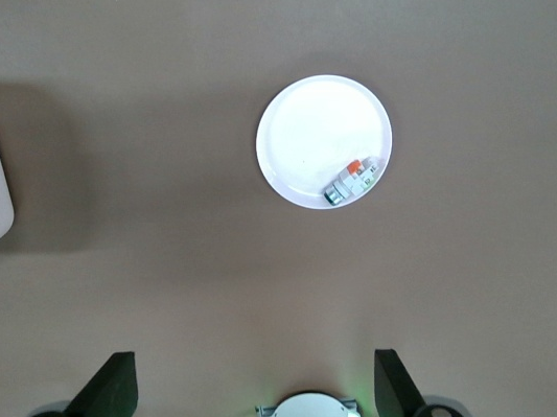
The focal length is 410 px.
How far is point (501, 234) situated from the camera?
62.0 centimetres

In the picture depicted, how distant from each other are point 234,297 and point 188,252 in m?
0.107

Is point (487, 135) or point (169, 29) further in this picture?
point (487, 135)

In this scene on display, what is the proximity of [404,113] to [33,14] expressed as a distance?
494mm

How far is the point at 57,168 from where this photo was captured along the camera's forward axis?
580 millimetres

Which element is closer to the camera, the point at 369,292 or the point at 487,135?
the point at 487,135

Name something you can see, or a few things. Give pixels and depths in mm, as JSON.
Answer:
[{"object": "pink plate", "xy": [324, 141], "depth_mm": 565}]

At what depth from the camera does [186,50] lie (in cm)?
52.2

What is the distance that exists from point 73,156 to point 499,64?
59.4 centimetres

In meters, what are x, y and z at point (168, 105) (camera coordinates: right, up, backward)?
(-0.148, 0.140, -0.547)

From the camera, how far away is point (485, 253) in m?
0.632

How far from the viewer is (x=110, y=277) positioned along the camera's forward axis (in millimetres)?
647

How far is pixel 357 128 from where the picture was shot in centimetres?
55.7

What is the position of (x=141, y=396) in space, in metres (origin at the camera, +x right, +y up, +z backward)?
(-0.253, -0.348, -0.744)

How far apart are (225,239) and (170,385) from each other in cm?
31.7

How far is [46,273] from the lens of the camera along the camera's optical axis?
0.645 meters

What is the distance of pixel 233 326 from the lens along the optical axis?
0.684 m

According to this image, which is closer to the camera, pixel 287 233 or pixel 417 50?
pixel 417 50
